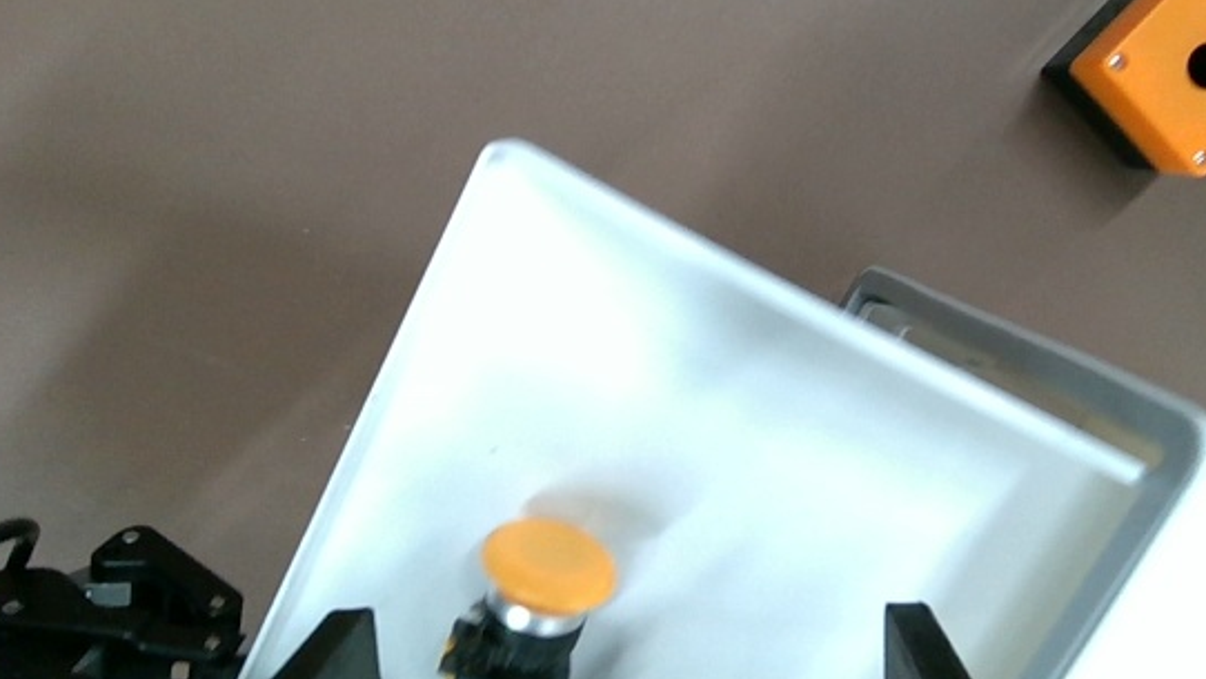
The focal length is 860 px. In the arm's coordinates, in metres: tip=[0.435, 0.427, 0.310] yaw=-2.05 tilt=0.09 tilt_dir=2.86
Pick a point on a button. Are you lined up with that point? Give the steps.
Button: at (544, 584)
Where the gripper would land: (641, 461)
Gap right in the picture ~ -0.026 m
Gap up in the picture ~ -0.029 m
Picture right, in the arm's axes = (cos(yaw), sin(yaw)) = (cos(-2.05), sin(-2.05)) = (-0.461, -0.887)
Picture up, in the arm's axes = (-sin(yaw), cos(yaw)) = (0.887, -0.461)
Move = gap right * picture right + gap up * picture up = -0.026 * (-0.461, -0.887) + (-0.029) * (0.887, -0.461) = (-0.014, 0.036) m
Target = tip + move = (0.435, 0.427) + (-0.014, 0.036) = (0.421, 0.463) m
Distance to move = sqrt((-0.014)**2 + 0.036**2) = 0.039 m
Lined up (within 0.02 m)? 0.039 >= 0.02, so no
